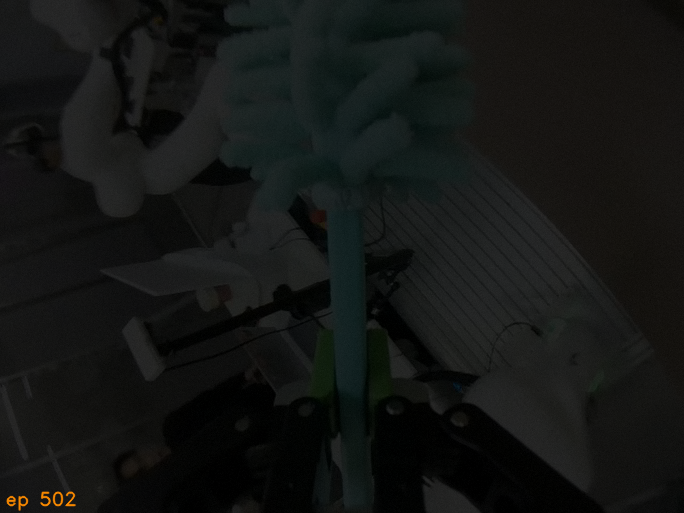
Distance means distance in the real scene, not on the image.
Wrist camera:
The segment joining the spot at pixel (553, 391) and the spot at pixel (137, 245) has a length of 384 cm.
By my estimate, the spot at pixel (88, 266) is 299 cm from the camera.
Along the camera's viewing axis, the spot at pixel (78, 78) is 418 cm out.
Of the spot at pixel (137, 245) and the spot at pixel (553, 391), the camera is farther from the spot at pixel (137, 245).
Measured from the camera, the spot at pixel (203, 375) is 293 cm away.
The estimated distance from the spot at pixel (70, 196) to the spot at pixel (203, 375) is 235 cm.
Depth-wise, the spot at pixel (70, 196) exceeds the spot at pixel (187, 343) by 278 cm.
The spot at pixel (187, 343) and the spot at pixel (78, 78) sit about 588 cm from each other.
